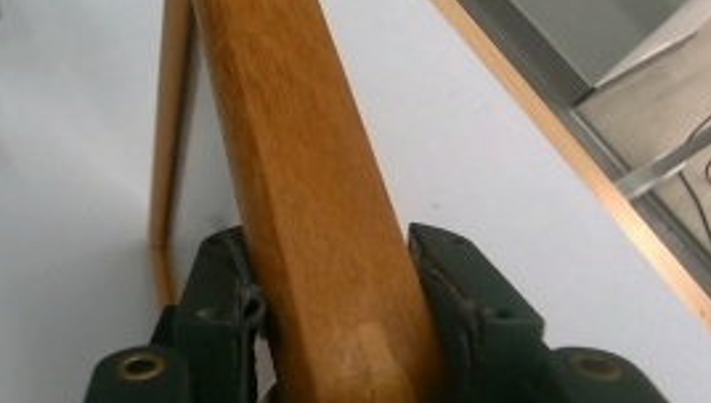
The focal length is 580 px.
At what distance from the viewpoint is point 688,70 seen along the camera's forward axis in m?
2.34

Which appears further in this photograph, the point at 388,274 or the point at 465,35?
the point at 465,35

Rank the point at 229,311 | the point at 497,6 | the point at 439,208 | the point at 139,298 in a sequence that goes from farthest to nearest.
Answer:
the point at 497,6 → the point at 439,208 → the point at 139,298 → the point at 229,311

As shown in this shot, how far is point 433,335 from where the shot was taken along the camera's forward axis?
85 millimetres

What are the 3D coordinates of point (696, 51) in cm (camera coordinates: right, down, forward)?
(130.9, -57.5, 245.7)

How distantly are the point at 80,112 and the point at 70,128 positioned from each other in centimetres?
1.1

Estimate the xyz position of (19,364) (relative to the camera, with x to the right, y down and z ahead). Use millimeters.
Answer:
(-128, 62, 202)

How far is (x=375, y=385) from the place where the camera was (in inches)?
3.09

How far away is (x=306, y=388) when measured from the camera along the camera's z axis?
7.7cm

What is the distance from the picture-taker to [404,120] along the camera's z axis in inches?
14.77

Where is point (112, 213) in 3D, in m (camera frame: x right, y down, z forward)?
(-0.111, 0.005, 0.253)

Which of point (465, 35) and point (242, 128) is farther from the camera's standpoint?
point (465, 35)

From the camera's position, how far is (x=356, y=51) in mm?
390

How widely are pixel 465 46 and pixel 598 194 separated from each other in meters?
0.15

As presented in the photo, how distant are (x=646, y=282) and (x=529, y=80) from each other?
1.58 m

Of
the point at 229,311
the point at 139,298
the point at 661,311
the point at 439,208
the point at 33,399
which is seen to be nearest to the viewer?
the point at 229,311

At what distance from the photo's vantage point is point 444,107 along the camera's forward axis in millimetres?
400

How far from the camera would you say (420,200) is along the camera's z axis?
34.5 centimetres

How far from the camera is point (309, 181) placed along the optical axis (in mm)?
90

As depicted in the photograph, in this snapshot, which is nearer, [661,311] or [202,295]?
[202,295]

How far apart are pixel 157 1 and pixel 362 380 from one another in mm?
315

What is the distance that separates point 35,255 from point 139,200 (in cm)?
5.3

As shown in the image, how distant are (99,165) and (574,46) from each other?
1.76 m
